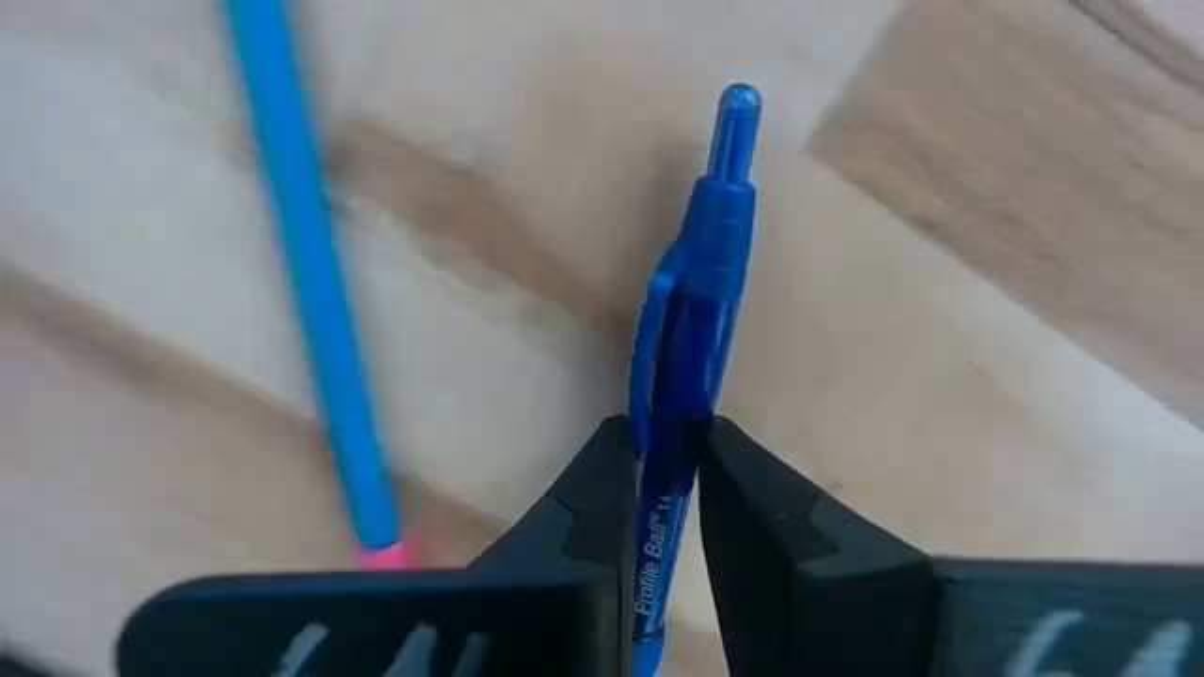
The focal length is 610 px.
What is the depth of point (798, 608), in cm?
6.2
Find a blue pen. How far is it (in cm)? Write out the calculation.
Location: (691, 303)
Endpoints: (632, 367), (720, 387)
Size in pixels = √((720 - 632)² + (387 - 367)²) = 90 px
Actual size ≈ 1.5 cm
Depth = focal length × actual size / size in pixels = 610 × 1.5 / 90 = 10.2 cm
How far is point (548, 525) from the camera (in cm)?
6.7
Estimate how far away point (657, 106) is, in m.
0.094
